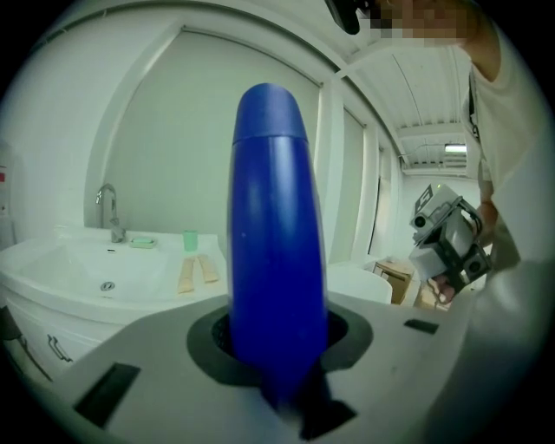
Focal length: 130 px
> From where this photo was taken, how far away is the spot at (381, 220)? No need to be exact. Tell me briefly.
Roughly 209 cm.
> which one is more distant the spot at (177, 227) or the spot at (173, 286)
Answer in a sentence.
The spot at (177, 227) is farther.
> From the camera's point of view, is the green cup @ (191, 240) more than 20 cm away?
Yes.
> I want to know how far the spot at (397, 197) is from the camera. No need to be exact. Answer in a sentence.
Its depth is about 218 cm.
